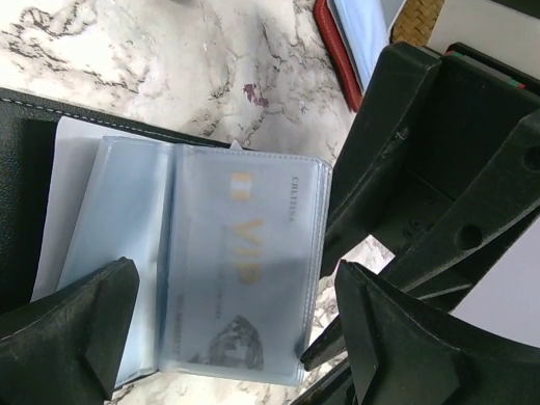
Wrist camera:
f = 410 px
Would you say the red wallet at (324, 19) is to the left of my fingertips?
No.
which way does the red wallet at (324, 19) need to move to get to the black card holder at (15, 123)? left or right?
Left.
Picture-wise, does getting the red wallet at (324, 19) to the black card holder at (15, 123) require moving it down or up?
Down.
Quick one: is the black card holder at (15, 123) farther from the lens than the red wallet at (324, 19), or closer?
Closer.
